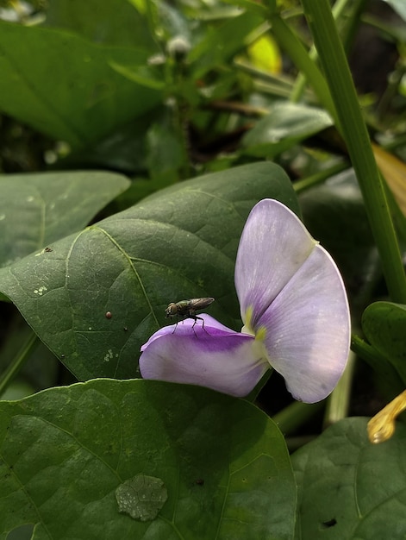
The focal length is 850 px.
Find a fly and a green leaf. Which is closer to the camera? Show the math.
Fly: at (188, 310), depth ~ 12.3 cm
Green leaf: at (284, 128), depth ~ 18.1 cm
Compare the depths: 12.3 < 18.1
Closer: fly
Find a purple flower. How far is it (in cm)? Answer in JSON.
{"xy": [269, 318], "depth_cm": 11.8}
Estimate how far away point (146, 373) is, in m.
0.122
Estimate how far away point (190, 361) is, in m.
0.120
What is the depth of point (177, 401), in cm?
12.4
